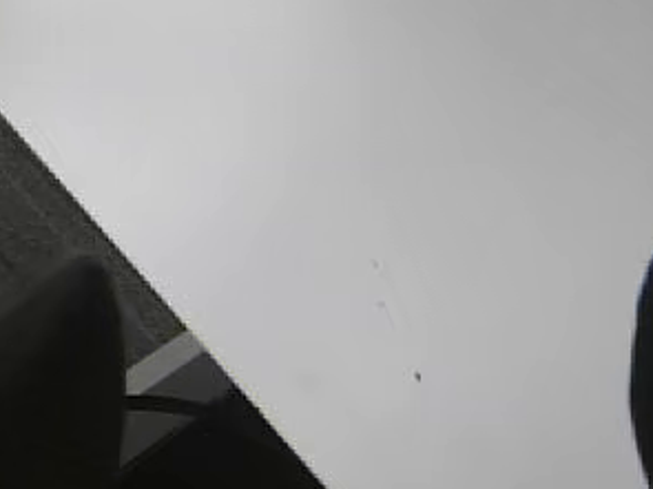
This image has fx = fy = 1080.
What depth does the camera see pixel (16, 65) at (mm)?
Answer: 272 millimetres.
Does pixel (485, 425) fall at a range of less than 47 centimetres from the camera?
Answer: Yes.
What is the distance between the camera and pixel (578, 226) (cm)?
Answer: 20.7 centimetres.
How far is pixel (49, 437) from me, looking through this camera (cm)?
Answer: 10.2 centimetres.
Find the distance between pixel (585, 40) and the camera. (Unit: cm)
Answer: 20.1 centimetres.
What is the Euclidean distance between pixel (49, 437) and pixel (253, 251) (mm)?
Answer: 142 millimetres.
